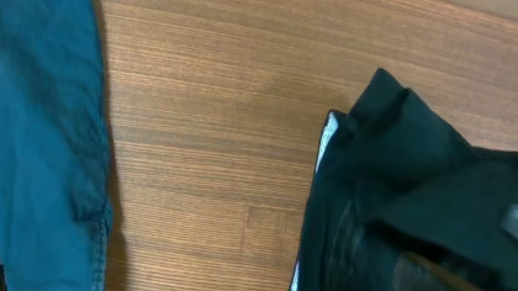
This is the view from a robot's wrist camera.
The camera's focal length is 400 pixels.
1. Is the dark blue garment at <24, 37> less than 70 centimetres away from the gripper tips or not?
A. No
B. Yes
B.
